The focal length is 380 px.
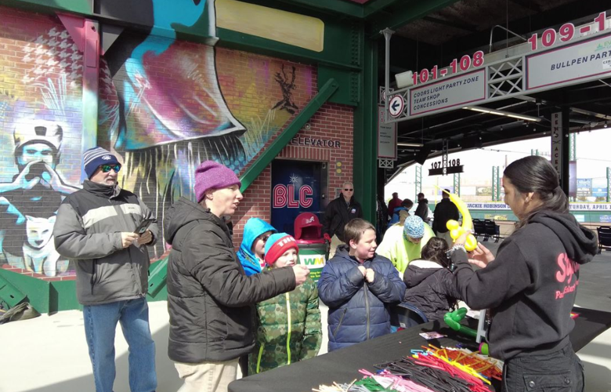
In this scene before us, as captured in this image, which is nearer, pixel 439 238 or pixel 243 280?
pixel 243 280

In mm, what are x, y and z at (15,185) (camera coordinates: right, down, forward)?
(-3857, -141, 5090)

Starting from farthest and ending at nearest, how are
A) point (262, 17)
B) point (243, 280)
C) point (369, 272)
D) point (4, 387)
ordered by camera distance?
point (262, 17)
point (4, 387)
point (369, 272)
point (243, 280)

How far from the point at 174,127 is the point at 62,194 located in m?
1.86

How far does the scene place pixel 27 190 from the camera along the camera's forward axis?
5145mm

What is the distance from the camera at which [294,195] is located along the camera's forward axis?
7.39m

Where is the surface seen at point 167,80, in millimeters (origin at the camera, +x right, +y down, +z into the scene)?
(-2202, -1841, 6102)

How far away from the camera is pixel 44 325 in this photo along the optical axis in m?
4.80

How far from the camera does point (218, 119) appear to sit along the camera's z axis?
254 inches

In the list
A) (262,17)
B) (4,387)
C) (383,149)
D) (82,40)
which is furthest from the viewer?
(383,149)

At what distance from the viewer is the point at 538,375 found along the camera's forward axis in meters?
1.60

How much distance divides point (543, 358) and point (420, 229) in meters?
2.45

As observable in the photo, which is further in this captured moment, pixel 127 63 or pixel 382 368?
pixel 127 63

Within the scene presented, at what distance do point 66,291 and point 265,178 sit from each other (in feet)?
11.3

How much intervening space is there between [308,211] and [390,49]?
5.03m

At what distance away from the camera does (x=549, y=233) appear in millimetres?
1591

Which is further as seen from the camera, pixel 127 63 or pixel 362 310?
pixel 127 63

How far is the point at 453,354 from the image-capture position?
2.16 m

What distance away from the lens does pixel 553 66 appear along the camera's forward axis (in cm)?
568

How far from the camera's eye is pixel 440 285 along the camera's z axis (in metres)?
3.18

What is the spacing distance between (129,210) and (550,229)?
2777 millimetres

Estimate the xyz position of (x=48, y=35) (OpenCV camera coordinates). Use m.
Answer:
(-3.57, -2.22, 5.31)

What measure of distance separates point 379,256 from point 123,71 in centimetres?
499
